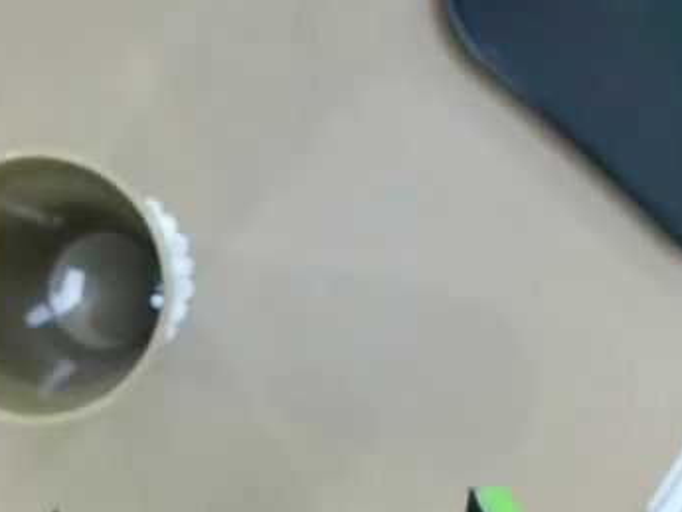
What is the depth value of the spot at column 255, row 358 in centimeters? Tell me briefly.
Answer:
Around 37.5 cm.
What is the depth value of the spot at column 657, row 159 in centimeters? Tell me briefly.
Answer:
Around 42.2 cm.
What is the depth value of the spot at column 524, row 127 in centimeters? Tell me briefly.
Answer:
Around 41.0 cm.
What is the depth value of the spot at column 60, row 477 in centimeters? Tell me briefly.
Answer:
Around 35.3 cm.
